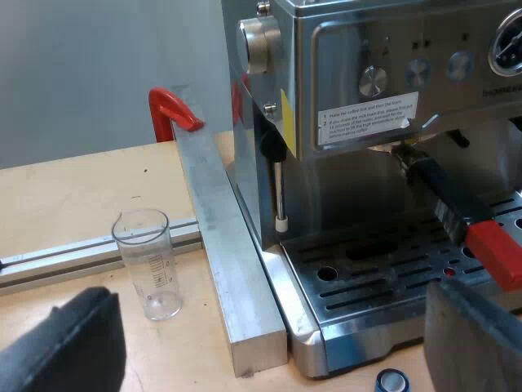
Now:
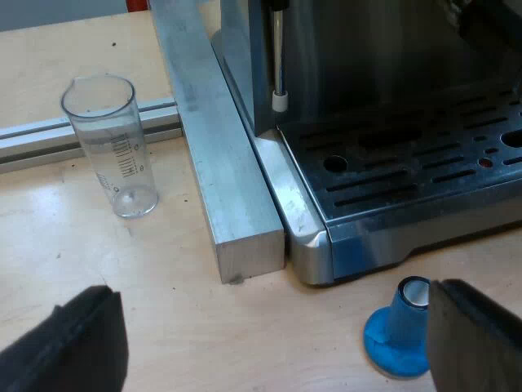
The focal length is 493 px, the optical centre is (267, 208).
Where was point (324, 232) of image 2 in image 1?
[318, 331]
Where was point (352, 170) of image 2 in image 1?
[341, 278]
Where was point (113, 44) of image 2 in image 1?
[145, 170]
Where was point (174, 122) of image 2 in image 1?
[196, 238]
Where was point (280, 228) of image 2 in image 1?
[282, 328]
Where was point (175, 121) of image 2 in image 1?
[197, 236]
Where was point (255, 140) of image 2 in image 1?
[262, 253]
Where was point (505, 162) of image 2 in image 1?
[465, 271]
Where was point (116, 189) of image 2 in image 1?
[149, 297]
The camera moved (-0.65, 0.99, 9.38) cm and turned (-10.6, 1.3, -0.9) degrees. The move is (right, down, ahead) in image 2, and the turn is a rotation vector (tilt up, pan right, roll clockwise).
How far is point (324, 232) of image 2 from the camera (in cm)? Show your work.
Match in image 1: (318, 331)
Lens distortion: small
Corrected for the turn = (318, 331) rotated by (10.6, -1.3, 0.9) degrees = (304, 238)
Disparity in x = 304 − 324 = -20 px
Pixels from centre = 304 − 267 = 37 px
Depth = (focal length × move right − pixels from centre × move ahead) / disparity = (493 × (-0.65) − 37 × 9.38) / (-20) = (-320.45 − 347.06) / (-20) = -667.51 / (-20) = 33.4 cm
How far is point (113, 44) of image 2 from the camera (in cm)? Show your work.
Match in image 1: (145, 170)
Lens distortion: small
Corrected for the turn = (145, 170) rotated by (10.6, -1.3, 0.9) degrees = (130, 73)
Disparity in y = 73 − 44 = 29 px
Pixels from centre = 73 − 208 = -135 px
Depth = (focal length × move down − pixels from centre × move ahead) / disparity = (493 × 0.99 − (-135) × 9.38) / 29 = (488.07 − (-1266.3)) / 29 = 1754.37 / 29 = 60.5 cm
